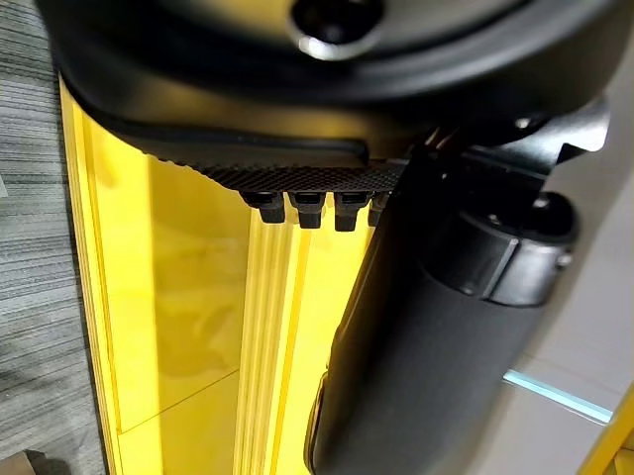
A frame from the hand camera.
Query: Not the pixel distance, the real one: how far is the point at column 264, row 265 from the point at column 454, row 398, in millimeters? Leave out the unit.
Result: 206
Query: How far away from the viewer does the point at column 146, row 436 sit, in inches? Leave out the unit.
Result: 27.0
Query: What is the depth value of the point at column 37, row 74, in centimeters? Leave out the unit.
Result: 48.9
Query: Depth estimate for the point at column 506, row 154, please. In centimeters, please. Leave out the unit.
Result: 6.0
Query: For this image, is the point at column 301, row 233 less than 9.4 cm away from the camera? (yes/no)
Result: No.
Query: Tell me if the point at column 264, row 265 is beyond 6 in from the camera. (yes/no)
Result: Yes.
